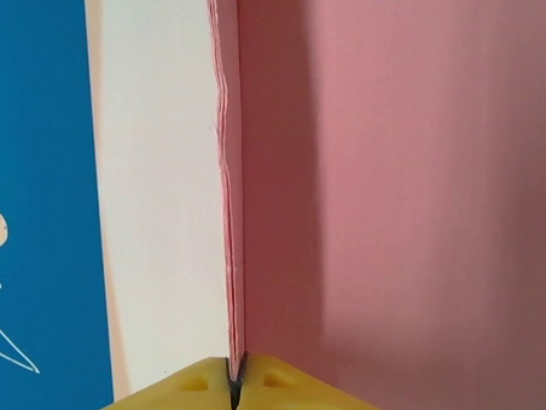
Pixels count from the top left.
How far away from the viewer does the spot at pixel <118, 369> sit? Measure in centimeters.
41.0 cm

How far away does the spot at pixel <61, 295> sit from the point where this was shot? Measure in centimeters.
38.0 cm

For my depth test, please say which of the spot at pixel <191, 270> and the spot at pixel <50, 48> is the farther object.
the spot at pixel <191, 270>

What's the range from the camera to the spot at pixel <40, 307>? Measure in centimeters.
37.6 cm

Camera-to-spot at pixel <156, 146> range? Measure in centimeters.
38.3 cm

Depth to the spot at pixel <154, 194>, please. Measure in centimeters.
39.0 cm

